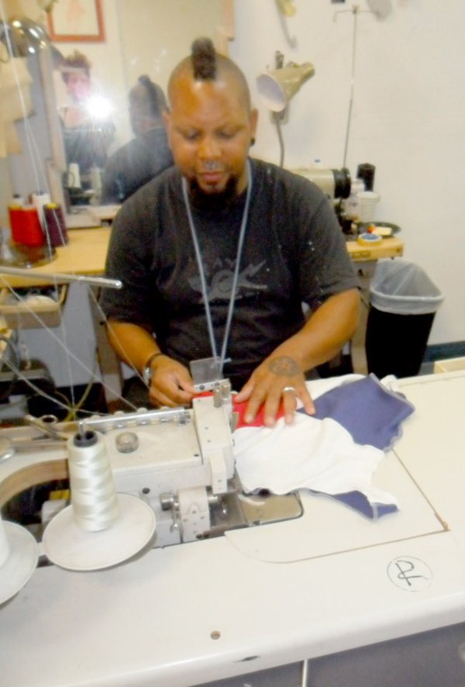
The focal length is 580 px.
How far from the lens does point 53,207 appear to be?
2.01 m

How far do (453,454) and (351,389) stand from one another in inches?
7.9

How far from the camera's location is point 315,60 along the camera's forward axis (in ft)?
7.61

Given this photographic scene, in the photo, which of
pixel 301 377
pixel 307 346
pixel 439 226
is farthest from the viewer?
pixel 439 226

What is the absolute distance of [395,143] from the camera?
2.51 metres

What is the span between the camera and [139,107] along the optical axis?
7.33 ft

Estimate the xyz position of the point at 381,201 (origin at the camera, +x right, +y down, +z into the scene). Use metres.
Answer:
(0.68, -0.64, 2.62)

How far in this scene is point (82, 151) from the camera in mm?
2248

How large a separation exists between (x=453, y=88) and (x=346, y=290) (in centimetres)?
152

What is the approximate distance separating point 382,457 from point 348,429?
7cm

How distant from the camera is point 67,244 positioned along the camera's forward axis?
2137mm

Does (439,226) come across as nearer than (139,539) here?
No

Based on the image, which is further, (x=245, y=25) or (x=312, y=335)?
(x=245, y=25)

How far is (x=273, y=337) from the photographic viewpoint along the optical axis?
1.53 m

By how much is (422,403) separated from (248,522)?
1.49ft

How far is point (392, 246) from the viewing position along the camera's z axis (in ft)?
7.07

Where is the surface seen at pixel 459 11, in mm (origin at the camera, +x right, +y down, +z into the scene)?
(922, -1351, 2344)

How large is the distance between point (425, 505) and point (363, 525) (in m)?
0.10

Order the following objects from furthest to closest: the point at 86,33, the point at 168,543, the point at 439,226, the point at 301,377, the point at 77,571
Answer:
the point at 439,226
the point at 86,33
the point at 301,377
the point at 168,543
the point at 77,571

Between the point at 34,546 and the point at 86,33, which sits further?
the point at 86,33

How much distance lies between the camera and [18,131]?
2.04 metres

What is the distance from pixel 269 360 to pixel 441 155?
184 centimetres

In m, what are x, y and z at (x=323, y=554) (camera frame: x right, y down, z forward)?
(0.12, 0.28, 0.77)
